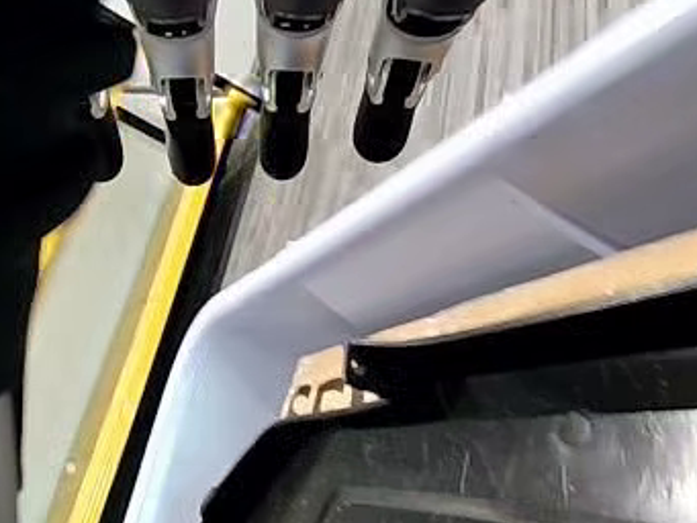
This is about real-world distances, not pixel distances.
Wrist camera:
What is the direct line distance between the spot at <244, 315> and the spot at <156, 27>?

~18.9 centimetres

Depth reading at the spot at <131, 5>?

~12.5 centimetres

How far does the camera sit from the spot at <661, 521>?

~13.9 centimetres

what is distance of the spot at <244, 315> to the camera

~30.8 centimetres

Tell me the distance from the viewpoint to the spot at <567, 117>.

~17.7 centimetres

